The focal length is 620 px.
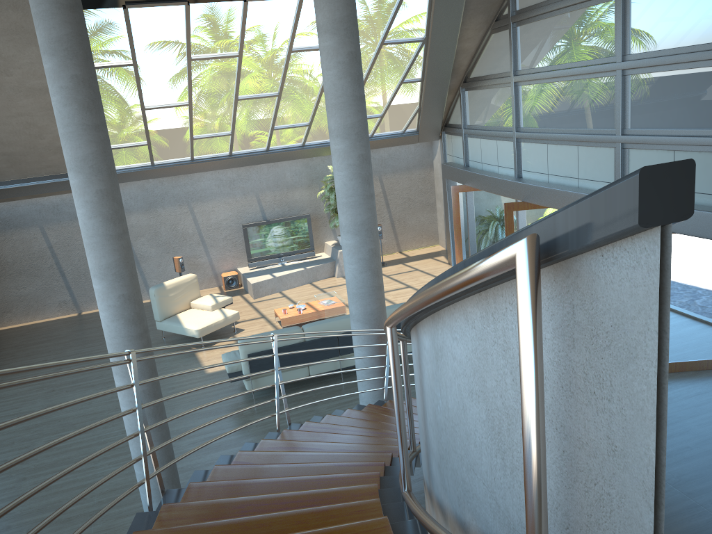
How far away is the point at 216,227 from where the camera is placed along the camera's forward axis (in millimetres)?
13947

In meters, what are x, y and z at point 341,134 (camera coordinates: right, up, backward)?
(-0.14, 1.24, -5.75)

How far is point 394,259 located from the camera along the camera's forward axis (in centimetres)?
1494

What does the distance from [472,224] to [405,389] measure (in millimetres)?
9160

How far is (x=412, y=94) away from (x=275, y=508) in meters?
10.4

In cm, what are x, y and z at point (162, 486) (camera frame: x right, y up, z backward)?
(-97, -109, -307)

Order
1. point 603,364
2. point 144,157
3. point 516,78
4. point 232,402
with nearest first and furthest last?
point 603,364, point 232,402, point 516,78, point 144,157

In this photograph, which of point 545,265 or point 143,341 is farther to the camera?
point 143,341

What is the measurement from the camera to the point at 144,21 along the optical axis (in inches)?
319

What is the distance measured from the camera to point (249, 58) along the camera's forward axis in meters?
9.49

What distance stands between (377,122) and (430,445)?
36.3 ft

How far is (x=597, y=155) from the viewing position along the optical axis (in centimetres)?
826

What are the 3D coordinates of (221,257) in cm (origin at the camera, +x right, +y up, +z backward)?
(-308, 22, -1413)

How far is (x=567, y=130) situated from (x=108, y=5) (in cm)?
632

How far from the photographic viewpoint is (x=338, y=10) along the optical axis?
5.46m

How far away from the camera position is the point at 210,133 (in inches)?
452

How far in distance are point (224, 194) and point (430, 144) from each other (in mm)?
5161

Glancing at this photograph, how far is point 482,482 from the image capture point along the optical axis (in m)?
1.71

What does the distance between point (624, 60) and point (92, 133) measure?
6104mm

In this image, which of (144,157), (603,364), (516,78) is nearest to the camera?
(603,364)

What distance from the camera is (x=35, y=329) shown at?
1255 centimetres

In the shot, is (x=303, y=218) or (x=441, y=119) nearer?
(x=441, y=119)

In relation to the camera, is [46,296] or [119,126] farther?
[46,296]
